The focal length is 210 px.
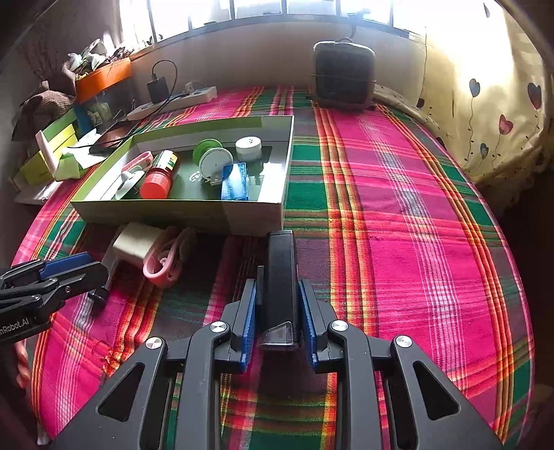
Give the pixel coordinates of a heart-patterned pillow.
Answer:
(485, 114)

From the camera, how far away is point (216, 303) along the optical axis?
12.7 cm

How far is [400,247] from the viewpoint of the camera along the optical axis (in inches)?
5.66

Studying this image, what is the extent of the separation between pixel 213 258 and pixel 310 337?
98mm

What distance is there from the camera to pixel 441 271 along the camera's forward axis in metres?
0.126

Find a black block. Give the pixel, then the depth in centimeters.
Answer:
(280, 277), 11.0 centimeters

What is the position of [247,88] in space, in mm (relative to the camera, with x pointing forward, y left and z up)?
(474, 77, 386)

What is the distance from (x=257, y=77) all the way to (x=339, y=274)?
575 mm

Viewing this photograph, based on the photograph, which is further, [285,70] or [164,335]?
[285,70]

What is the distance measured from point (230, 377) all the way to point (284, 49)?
63.9 cm

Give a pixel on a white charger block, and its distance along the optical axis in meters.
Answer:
(133,242), 0.135 meters

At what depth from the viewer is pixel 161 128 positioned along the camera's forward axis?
0.786 feet

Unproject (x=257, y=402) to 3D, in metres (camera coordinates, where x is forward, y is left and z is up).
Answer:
(0.088, 0.010, -0.091)

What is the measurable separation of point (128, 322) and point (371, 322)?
163 mm

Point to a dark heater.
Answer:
(343, 74)

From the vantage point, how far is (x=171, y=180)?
18.7 cm

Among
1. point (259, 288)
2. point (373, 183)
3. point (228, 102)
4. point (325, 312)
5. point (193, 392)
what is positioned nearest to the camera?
point (193, 392)

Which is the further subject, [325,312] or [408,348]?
[325,312]

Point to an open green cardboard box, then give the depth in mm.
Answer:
(180, 211), 144 mm

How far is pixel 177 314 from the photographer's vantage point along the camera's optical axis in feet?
0.401

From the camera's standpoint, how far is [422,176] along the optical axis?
0.201m

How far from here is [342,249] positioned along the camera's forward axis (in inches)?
5.78
